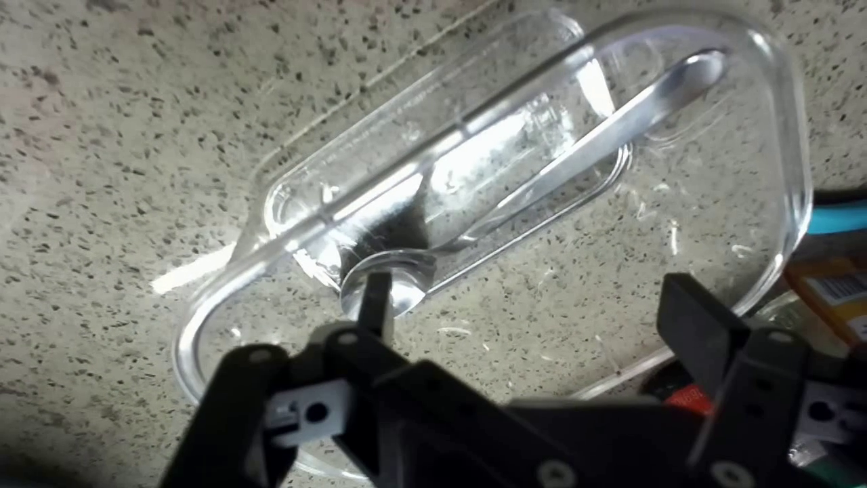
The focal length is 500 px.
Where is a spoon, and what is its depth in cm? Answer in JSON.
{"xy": [696, 72], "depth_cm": 20.5}
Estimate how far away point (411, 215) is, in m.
0.226
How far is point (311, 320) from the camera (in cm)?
25.4
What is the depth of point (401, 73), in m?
0.188
